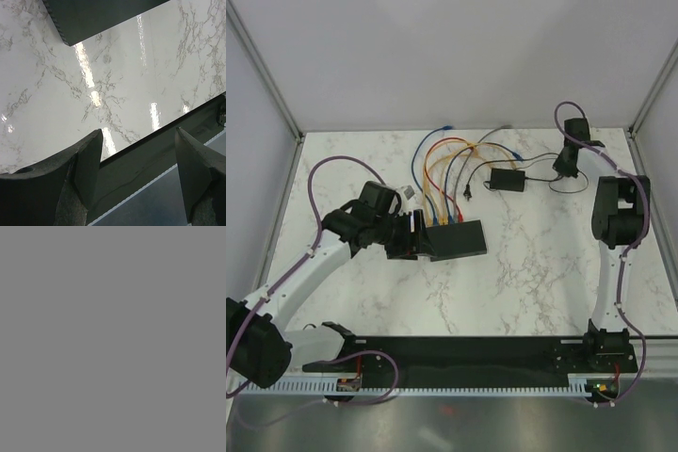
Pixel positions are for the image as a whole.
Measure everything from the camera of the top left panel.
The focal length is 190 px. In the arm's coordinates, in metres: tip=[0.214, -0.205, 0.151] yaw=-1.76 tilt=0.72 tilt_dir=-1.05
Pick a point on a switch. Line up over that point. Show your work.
Switch: at (107, 9)
Where the gripper would land: (79, 84)
Error right in the image: about 0.035 m
Error up in the image: about 0.090 m
Image right, in the arm's axes = (cos(yaw), sin(yaw)) = (cos(-1.76), sin(-1.76)) = (-0.188, -0.982)
Image up, in the arm's axes = (-sin(yaw), cos(yaw)) = (0.982, -0.188)
Move = error right * image right + error up * image up = 0.035 * (-0.188, -0.982) + 0.090 * (0.982, -0.188) = (0.082, -0.051) m
Goal = tip + move = (0.214, -0.205) + (0.082, -0.051) = (0.296, -0.256) m
Length of the move = sqrt(0.082^2 + (-0.051)^2) = 0.097 m
Lined up already (within 0.02 m)? 0.097 >= 0.02, so no
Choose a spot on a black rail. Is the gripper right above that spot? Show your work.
Black rail: at (186, 123)
Where the gripper would land: (79, 84)
Error right in the image: about 0.223 m
Error up in the image: about -0.130 m
Image right, in the arm's axes = (cos(yaw), sin(yaw)) = (cos(-1.76), sin(-1.76)) = (-0.188, -0.982)
Image up, in the arm's axes = (-sin(yaw), cos(yaw)) = (0.982, -0.188)
Move = error right * image right + error up * image up = 0.223 * (-0.188, -0.982) + (-0.130) * (0.982, -0.188) = (-0.170, -0.195) m
Goal = tip + move = (0.214, -0.205) + (-0.170, -0.195) = (0.044, -0.400) m
Length of the move = sqrt((-0.170)^2 + (-0.195)^2) = 0.259 m
Lined up (within 0.02 m)? 0.259 >= 0.02, so no
